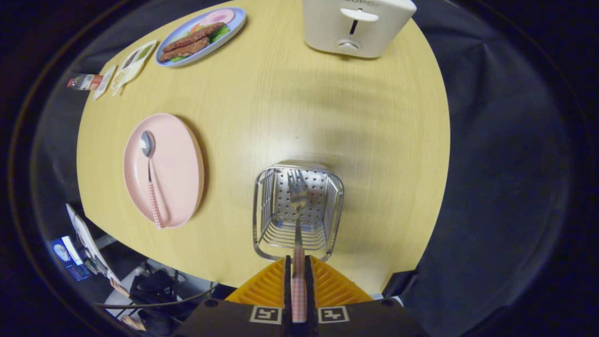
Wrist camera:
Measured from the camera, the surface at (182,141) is 24.7 cm away.
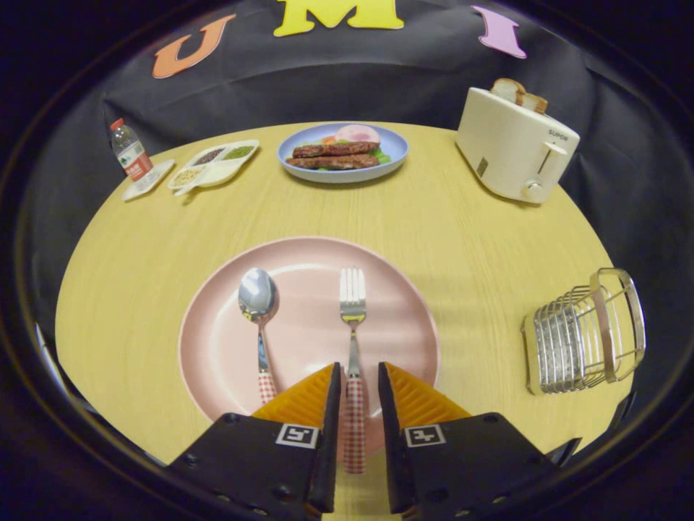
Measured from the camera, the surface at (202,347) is 15.2 cm away.
